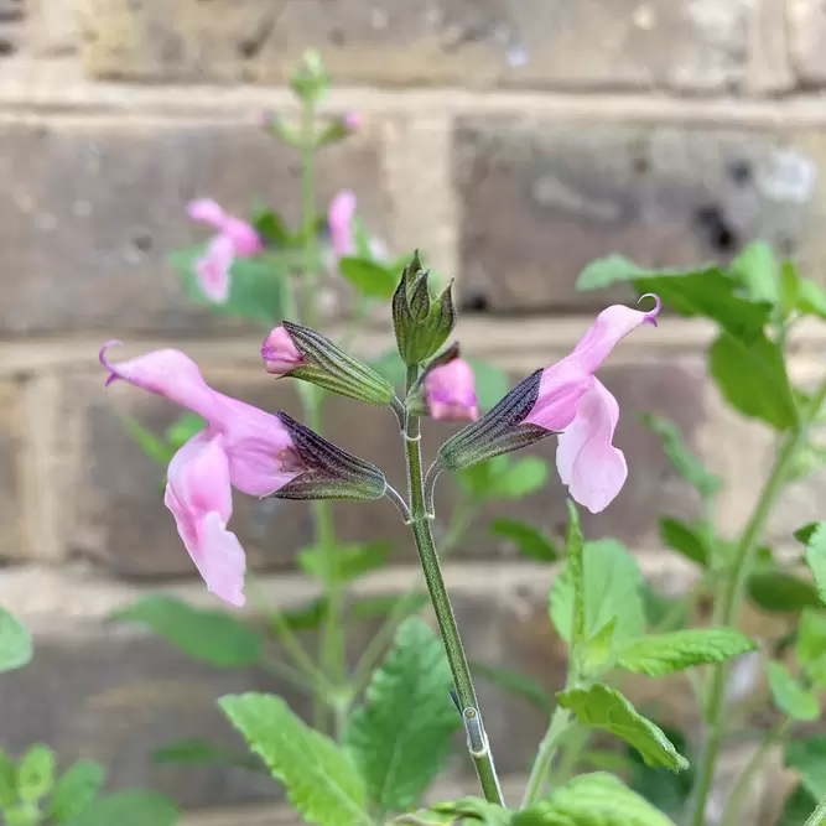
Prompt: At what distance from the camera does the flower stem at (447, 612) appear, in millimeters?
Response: 144 mm

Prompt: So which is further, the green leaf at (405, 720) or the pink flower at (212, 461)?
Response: The green leaf

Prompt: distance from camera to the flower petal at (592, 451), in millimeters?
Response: 153 mm

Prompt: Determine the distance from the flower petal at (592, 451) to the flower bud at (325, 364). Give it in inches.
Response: 1.4 in

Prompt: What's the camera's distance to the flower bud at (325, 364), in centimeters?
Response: 15.2 cm

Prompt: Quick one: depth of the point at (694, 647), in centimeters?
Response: 16.0 cm

